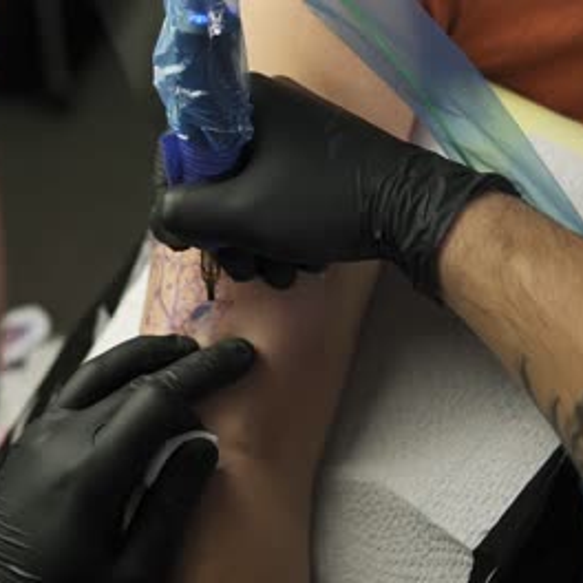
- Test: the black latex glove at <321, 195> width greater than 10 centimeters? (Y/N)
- N
